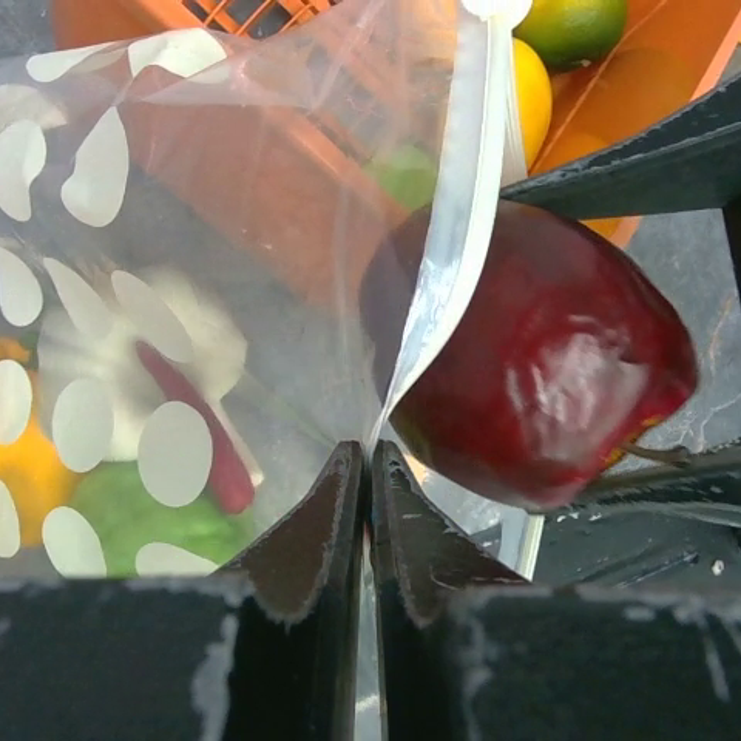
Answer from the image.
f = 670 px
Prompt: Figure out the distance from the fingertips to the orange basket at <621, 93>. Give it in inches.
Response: 12.8

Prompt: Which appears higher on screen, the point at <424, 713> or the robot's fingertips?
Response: the robot's fingertips

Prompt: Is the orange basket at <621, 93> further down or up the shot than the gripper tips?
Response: up

